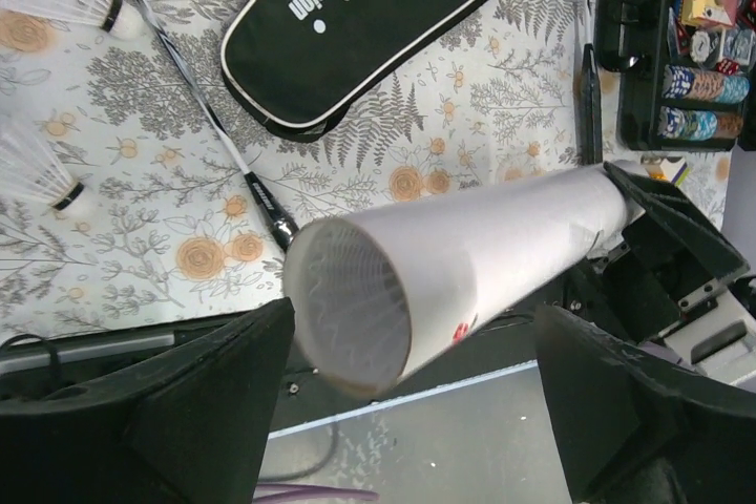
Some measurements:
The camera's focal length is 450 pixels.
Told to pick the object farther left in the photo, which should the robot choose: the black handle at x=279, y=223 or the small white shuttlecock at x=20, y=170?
The small white shuttlecock
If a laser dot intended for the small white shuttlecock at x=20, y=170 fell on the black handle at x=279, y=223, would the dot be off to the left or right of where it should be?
Right
